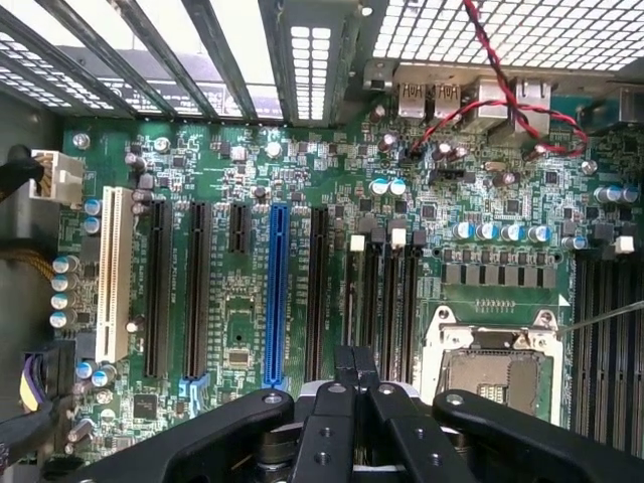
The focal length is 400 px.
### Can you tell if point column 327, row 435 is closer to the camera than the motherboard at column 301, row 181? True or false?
True.

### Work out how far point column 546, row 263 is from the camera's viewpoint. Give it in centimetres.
21.3 centimetres.

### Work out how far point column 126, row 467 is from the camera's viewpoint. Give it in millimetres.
74 millimetres.

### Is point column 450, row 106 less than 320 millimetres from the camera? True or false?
True.

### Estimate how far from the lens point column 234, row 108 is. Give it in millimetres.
190 millimetres.

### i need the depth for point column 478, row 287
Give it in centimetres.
21.2 centimetres.

